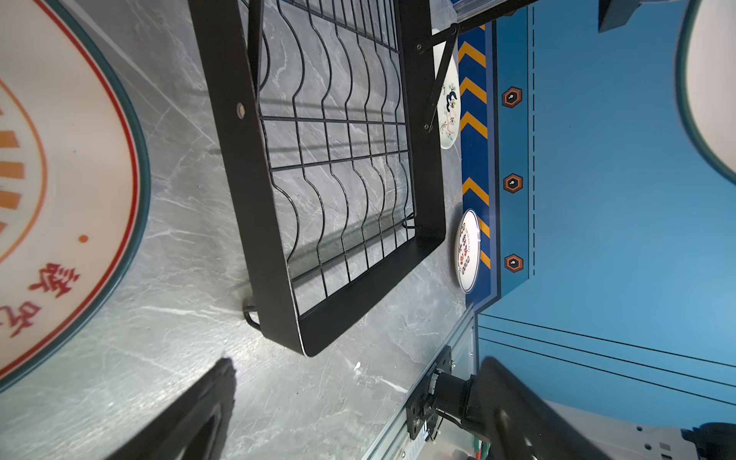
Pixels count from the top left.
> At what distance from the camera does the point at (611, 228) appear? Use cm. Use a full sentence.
The scene depth at the point at (611, 228) is 55.8 cm.
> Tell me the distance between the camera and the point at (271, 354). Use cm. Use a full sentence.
The camera is separated from the point at (271, 354) by 23.7 cm.
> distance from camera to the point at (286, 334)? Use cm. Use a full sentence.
The point at (286, 334) sits 17.5 cm from the camera.
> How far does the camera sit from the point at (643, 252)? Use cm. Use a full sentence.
The point at (643, 252) appears at a camera distance of 53.4 cm.
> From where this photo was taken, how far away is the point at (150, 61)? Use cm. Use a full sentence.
The depth of the point at (150, 61) is 16.5 cm.
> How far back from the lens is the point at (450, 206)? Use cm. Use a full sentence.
The range from the camera to the point at (450, 206) is 60.9 cm.
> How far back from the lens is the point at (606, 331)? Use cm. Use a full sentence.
Measured from the camera, the point at (606, 331) is 58.8 cm away.
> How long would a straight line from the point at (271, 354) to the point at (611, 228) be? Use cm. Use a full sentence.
The 3D distance between the point at (271, 354) and the point at (611, 228) comes to 71.5 cm.
